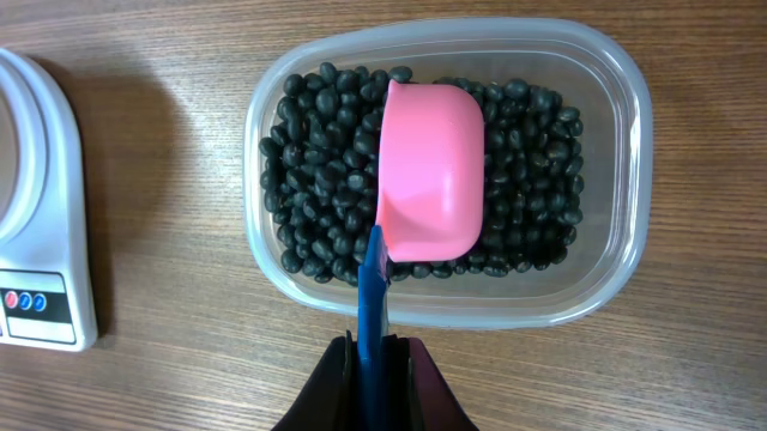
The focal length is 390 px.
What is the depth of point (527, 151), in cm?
18.1
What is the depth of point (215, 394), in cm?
27.3
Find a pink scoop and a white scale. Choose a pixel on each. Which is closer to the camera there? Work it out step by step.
Pink scoop: at (433, 129), depth ~ 13.2 cm
White scale: at (46, 310), depth ~ 27.8 cm
Depths: 13.2 < 27.8
Closer to the camera: pink scoop
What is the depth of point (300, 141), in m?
0.165
